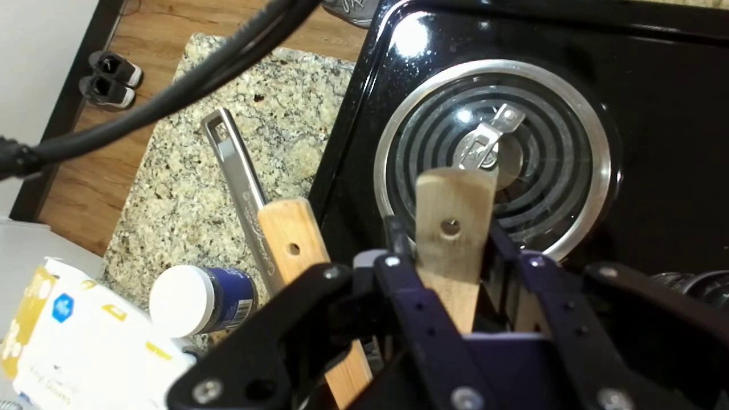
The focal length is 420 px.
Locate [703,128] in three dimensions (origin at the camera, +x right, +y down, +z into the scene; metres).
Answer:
(0.238, -0.055, 0.296)

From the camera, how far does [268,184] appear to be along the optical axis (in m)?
0.469

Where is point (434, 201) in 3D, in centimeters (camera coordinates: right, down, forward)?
(2.5, -0.2, 15.2)

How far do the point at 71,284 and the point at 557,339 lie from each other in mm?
548

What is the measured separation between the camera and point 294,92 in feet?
1.570

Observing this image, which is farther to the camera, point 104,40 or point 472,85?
point 104,40

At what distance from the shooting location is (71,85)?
67.72 inches

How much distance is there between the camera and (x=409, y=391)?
0.078 meters

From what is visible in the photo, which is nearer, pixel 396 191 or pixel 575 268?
pixel 575 268

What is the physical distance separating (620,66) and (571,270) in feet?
0.852

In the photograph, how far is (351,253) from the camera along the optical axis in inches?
14.48

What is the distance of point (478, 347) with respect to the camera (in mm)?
95

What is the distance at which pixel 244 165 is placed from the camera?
28.0 cm

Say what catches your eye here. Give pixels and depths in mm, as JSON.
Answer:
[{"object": "stovetop", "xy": [671, 142], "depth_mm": 301}, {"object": "wooden handle", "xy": [288, 230], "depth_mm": 189}, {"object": "cooking stick", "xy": [453, 255], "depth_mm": 157}, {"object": "countertop", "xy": [290, 113], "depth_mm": 475}]

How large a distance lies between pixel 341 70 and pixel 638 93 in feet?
0.932

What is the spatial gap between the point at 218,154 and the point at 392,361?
0.792ft

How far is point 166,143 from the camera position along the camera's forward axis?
528 mm
